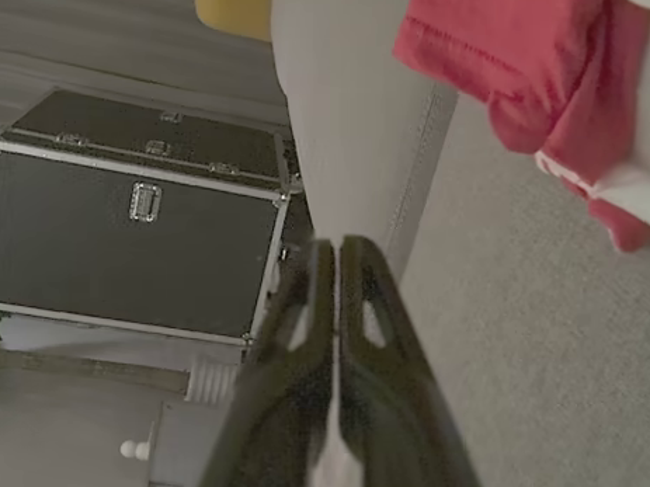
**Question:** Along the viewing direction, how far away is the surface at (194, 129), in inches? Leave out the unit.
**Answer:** 129.3

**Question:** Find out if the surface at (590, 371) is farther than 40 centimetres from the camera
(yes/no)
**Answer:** No.

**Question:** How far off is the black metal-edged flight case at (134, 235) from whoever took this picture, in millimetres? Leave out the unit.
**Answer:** 2777

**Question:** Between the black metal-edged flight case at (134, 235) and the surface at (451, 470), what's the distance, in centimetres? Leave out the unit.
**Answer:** 282.0

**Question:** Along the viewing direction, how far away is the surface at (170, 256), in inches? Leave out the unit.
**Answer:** 111.4

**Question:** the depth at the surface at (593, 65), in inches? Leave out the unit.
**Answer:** 7.0

